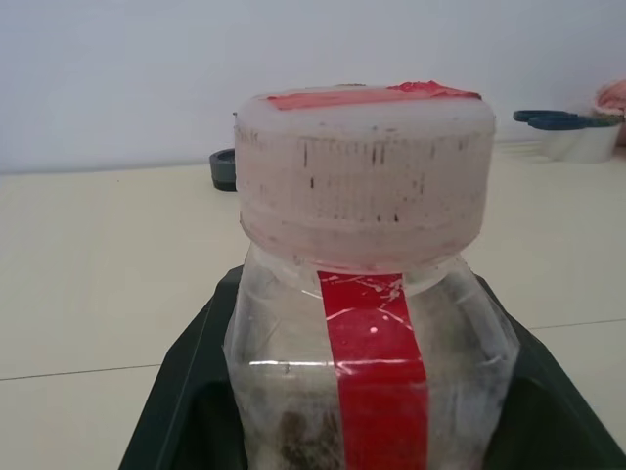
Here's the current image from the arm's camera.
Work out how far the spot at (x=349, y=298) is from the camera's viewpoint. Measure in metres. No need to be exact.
0.06 metres
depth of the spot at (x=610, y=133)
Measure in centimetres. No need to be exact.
48 centimetres
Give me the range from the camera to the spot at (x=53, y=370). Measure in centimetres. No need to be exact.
23 centimetres
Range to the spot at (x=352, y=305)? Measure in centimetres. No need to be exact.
6 centimetres
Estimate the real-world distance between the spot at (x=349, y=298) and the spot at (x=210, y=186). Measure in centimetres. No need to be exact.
44 centimetres
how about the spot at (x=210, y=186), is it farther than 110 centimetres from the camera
no
